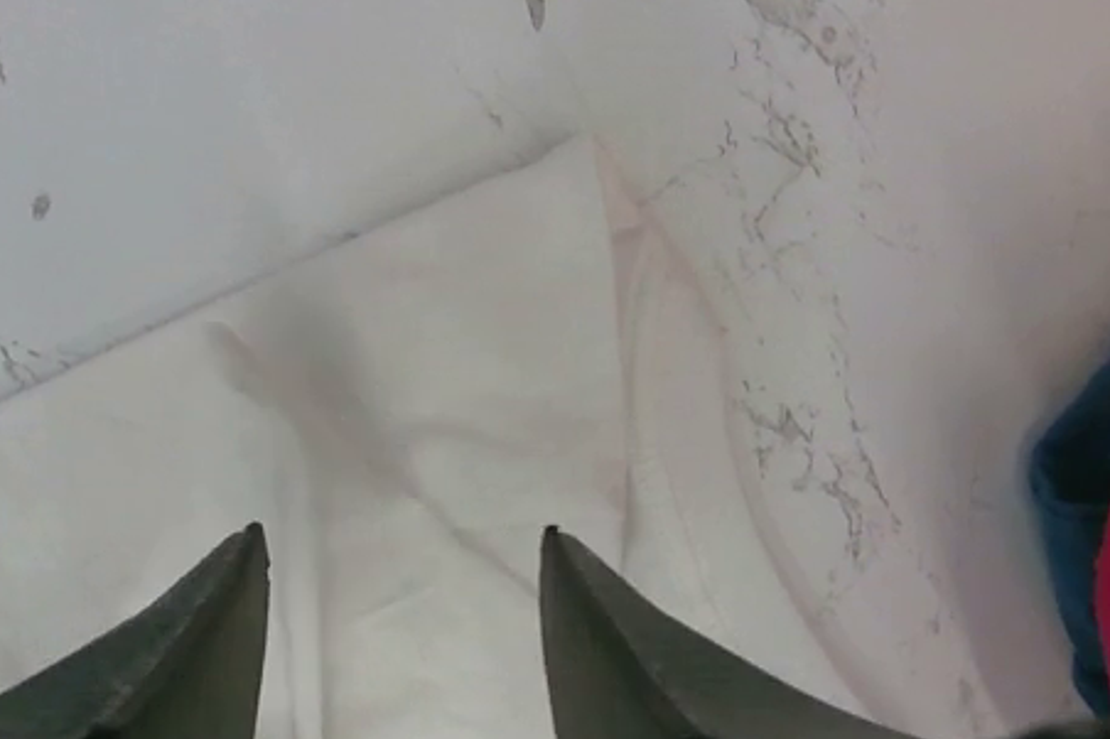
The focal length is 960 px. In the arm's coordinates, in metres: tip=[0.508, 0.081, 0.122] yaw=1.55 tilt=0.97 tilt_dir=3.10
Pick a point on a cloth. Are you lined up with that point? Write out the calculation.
Cloth: at (1076, 457)
Spot straight below the gripper: (396, 544)
Gap right in the image ≈ 0.177 m
Gap up in the image ≈ 0.021 m
Image right, in the arm's axes = (cos(yaw), sin(yaw)) = (cos(1.55), sin(1.55)) = (0.021, 1.000)
Image up, in the arm's axes = (-sin(yaw), cos(yaw)) = (-1.000, 0.021)
Move = gap right × image right + gap up × image up = 0.177 × (0.021, 1.000) + 0.021 × (-1.000, 0.021) = (-0.017, 0.177) m
Target = tip + move = (0.508, 0.081) + (-0.017, 0.177) = (0.491, 0.258) m
Length of the move = √((-0.017)² + 0.177²) = 0.178 m
Lined up (within 0.02 m)? 0.178 ≥ 0.02, so no
